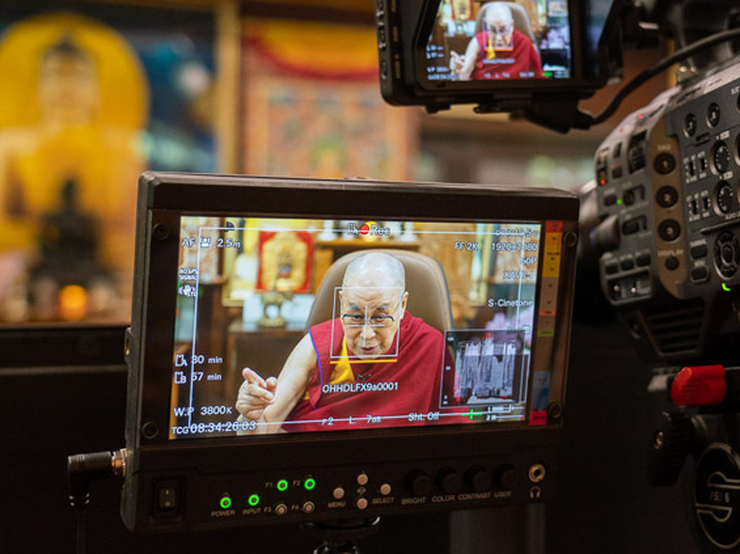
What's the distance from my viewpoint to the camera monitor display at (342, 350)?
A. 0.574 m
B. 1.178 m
A
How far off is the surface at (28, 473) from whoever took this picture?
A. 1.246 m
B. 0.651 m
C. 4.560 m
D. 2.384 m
B
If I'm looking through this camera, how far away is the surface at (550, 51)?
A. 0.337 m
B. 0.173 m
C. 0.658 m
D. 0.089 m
C
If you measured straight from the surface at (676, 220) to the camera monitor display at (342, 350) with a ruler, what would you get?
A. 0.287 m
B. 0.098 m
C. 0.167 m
C
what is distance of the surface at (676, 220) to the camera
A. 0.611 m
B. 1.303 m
A
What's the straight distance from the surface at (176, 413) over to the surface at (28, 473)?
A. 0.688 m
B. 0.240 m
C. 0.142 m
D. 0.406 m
C
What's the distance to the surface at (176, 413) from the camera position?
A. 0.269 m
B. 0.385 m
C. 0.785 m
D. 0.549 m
D
